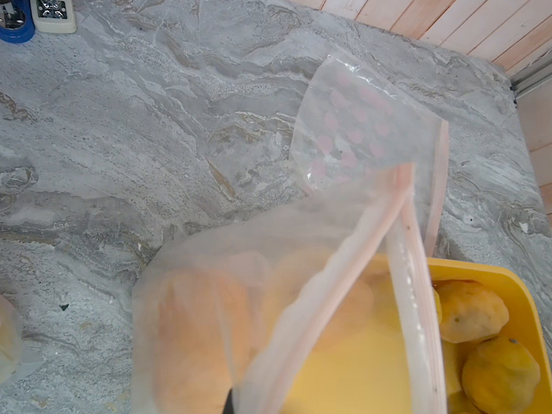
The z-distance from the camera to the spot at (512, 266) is 491 mm.
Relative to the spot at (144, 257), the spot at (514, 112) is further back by 341 mm.
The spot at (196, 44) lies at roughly 371 mm from the camera.
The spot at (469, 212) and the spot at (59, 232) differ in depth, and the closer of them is the spot at (59, 232).
